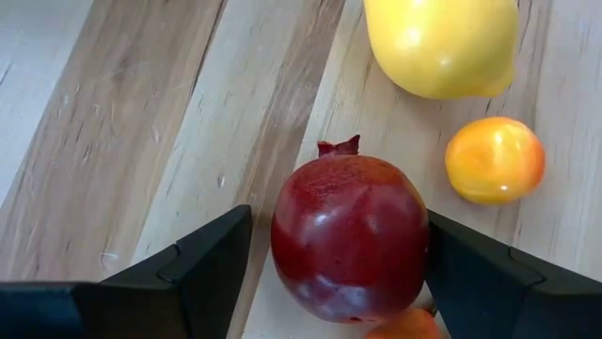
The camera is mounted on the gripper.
<question>Looking at the picture, what's the actual width of the red fruit at pixel (350, 225)? Reply in plain English.</question>
<answer>The width across the red fruit at pixel (350, 225) works out to 0.047 m.</answer>
